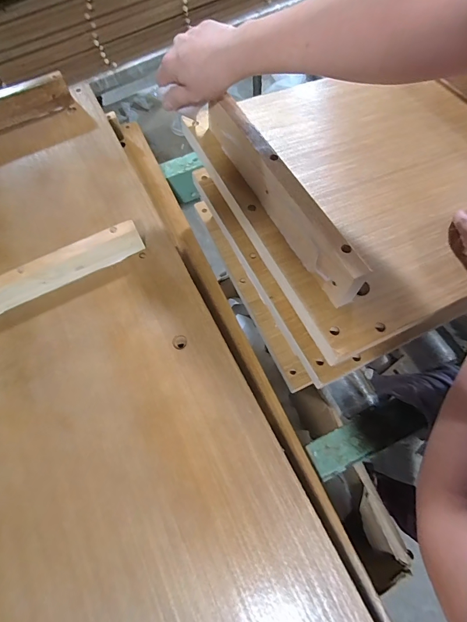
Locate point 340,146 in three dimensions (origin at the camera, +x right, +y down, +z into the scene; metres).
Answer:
(0.146, -0.226, 0.456)

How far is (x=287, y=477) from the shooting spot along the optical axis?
15.99 inches

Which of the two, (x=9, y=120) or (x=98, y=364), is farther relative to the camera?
(x=9, y=120)

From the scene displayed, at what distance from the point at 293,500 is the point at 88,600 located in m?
0.236

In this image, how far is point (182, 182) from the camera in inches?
30.44

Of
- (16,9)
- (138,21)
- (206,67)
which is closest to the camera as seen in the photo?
(206,67)

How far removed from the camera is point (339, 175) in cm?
42.9

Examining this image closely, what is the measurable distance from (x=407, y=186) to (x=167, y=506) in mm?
479

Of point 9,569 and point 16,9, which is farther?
point 16,9

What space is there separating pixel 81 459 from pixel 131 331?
16.7cm

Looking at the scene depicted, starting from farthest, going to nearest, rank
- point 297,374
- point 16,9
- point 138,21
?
point 138,21, point 16,9, point 297,374

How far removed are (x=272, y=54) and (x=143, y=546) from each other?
0.521m

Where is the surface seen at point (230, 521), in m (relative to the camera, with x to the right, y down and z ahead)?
(-0.003, 0.230, 0.393)

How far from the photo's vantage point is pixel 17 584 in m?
0.377

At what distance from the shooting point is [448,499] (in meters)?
0.276

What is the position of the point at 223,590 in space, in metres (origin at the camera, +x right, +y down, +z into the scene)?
(-0.011, 0.286, 0.371)

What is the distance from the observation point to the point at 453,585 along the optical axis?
0.232 meters

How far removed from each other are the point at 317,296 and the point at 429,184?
230 mm

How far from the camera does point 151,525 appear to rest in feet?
1.307

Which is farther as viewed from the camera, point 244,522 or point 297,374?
point 297,374

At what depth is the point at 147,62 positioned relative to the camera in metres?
0.965

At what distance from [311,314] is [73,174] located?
0.498 metres

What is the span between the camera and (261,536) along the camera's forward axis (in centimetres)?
38.7
